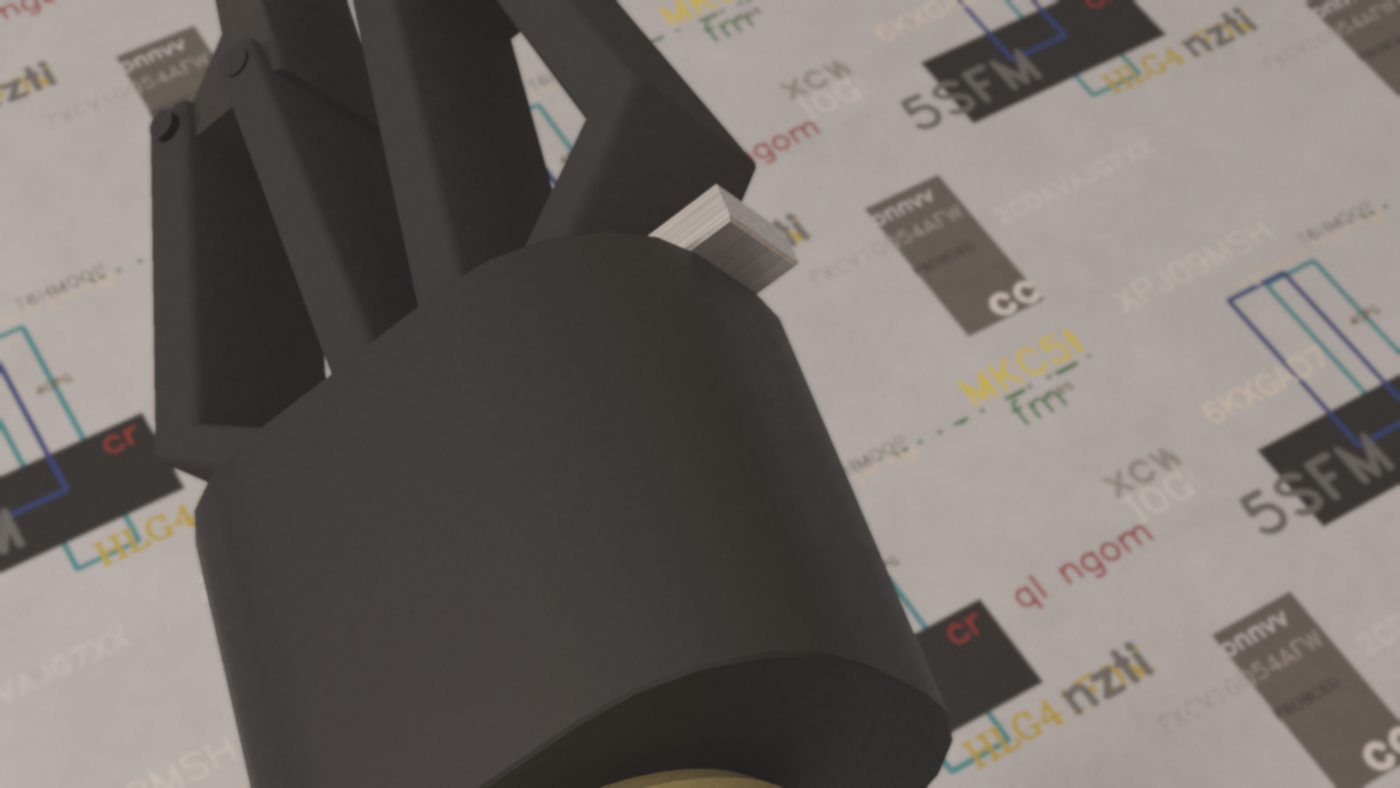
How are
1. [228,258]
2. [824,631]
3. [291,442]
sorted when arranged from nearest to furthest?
[824,631] < [291,442] < [228,258]

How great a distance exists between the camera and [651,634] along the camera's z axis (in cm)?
24.9

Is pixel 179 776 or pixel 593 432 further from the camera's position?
pixel 179 776

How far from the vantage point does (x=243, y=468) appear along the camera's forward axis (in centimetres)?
29.0

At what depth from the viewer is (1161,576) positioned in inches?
51.37

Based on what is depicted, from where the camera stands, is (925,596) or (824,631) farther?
(925,596)

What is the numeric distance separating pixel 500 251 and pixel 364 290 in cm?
1.8

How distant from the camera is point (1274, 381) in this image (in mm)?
1379

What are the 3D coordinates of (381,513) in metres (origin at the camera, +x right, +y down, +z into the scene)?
(-0.036, 0.013, 0.274)

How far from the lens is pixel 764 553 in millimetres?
257

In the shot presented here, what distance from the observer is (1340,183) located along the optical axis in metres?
1.464

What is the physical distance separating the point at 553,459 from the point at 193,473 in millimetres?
83

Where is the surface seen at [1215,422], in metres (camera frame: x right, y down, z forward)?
(0.289, 0.016, 1.363)

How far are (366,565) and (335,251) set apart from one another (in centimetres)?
5.9

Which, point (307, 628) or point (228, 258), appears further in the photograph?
point (228, 258)

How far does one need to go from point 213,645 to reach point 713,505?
1051mm

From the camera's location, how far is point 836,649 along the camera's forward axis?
0.254 m

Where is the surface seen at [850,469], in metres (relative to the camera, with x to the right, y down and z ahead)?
(0.083, 0.042, 1.341)

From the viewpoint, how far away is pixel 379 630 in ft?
0.878

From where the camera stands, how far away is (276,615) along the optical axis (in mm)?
278

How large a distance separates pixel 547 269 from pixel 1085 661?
1033 millimetres

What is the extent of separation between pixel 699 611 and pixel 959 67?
4.242 ft

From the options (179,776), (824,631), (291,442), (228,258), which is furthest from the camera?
(179,776)
